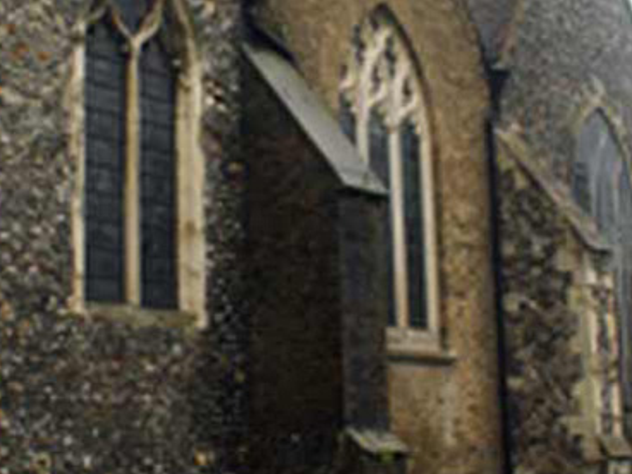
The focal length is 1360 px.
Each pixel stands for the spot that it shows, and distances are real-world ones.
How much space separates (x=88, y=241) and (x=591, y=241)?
8529 mm

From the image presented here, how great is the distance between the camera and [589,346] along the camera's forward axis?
64.5 feet

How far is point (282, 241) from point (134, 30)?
2.93 meters

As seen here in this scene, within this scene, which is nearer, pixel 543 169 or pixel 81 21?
pixel 81 21

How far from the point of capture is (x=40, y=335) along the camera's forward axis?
1320cm

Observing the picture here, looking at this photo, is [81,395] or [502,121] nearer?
[81,395]

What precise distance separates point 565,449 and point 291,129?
7.06m

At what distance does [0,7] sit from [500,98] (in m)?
10.1

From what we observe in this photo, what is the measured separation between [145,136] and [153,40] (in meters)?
1.17

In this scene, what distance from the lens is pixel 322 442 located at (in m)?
14.8

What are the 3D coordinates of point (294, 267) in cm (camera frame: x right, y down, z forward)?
(-25, 34, 1540)

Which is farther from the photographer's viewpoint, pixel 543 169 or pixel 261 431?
pixel 543 169

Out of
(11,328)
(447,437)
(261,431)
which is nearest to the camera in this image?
(11,328)

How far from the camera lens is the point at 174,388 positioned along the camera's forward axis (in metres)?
14.6

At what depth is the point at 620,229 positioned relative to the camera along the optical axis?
2456 centimetres

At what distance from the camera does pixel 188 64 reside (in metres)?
15.7

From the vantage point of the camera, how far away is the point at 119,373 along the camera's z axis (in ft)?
45.9

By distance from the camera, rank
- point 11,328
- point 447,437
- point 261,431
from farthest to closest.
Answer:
point 447,437, point 261,431, point 11,328

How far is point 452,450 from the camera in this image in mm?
18971

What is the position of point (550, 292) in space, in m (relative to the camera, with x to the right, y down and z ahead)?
(3.42, 0.81, 20.05)

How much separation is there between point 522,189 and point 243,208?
6012 mm

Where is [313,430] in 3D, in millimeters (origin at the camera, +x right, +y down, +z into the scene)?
(-32, 2106, 14866)

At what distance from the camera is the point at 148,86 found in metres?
15.3
